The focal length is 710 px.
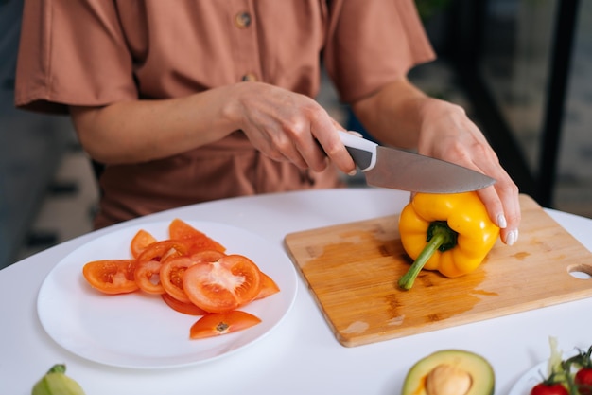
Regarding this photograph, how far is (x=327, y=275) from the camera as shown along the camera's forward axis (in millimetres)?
1011

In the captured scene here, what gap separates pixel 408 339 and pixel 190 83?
674mm

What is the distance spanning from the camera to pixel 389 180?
105 cm

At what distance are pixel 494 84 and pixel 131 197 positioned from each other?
2513 millimetres

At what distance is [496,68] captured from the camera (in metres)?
3.46

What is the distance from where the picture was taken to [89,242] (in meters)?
1.07

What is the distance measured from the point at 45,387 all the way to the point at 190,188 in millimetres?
680

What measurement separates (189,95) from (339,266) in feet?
1.52

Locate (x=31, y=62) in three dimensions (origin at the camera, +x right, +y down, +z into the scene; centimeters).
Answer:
(-46, -23, 124)

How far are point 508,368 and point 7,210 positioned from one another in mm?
1657

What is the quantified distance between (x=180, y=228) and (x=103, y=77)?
1.14 feet

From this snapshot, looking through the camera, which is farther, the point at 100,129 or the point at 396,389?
the point at 100,129

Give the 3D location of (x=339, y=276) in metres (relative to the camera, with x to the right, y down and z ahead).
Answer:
(0.06, 0.11, 1.01)

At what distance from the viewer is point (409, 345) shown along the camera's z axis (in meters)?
0.88

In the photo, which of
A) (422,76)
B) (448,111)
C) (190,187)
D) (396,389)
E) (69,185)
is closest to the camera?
(396,389)

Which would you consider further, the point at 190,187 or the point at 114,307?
the point at 190,187

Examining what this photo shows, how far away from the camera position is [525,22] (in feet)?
9.77

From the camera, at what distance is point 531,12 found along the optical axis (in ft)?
9.41

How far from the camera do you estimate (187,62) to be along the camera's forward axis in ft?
4.25

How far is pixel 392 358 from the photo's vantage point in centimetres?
86

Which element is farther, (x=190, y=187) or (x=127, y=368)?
(x=190, y=187)

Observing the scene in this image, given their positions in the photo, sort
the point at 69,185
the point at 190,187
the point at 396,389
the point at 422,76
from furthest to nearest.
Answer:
the point at 422,76 > the point at 69,185 > the point at 190,187 > the point at 396,389

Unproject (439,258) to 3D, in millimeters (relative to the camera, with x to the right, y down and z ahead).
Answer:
(202, 85, 1002)
